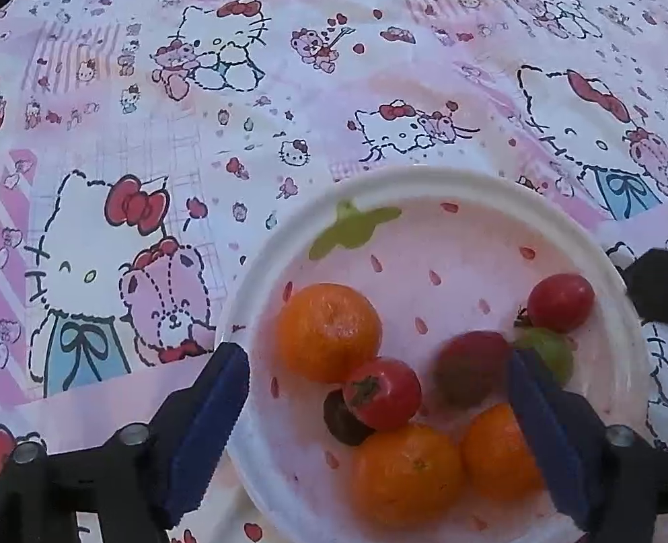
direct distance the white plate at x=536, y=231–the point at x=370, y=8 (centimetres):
23.5
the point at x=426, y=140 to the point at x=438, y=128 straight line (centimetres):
1.5
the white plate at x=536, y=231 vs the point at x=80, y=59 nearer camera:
white plate at x=536, y=231
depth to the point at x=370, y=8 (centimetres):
29.5
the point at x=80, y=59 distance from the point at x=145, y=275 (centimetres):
21.4
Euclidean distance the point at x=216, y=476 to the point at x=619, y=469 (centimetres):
15.1
